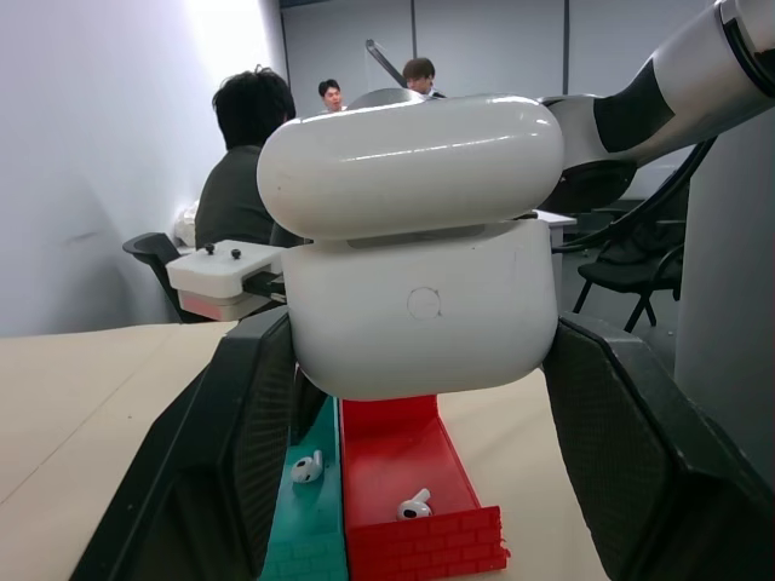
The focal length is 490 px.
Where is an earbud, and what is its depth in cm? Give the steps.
Location: (308, 469)
Endpoints: (292, 477), (322, 461)
Span in pixels = √((322 − 292)² + (477 − 461)²) = 34 px
True span ≈ 2.3 cm
Distance from the camera = focal length × true span / span in pixels = 490 × 2.3 / 34 = 33.1 cm
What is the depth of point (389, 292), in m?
0.085
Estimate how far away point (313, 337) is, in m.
0.088
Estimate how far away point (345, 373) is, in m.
0.087
